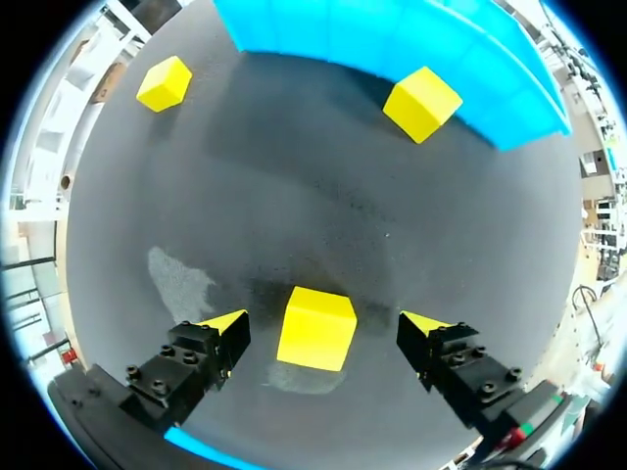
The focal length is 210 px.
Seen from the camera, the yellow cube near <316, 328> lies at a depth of 0.080 m.
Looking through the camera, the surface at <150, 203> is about 0.106 m away.
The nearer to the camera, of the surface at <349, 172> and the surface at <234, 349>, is the surface at <234, 349>.
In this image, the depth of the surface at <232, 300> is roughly 0.109 m.
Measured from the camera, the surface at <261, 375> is 0.112 m away.
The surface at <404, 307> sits 0.111 m from the camera.
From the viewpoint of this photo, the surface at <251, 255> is 0.108 m away.
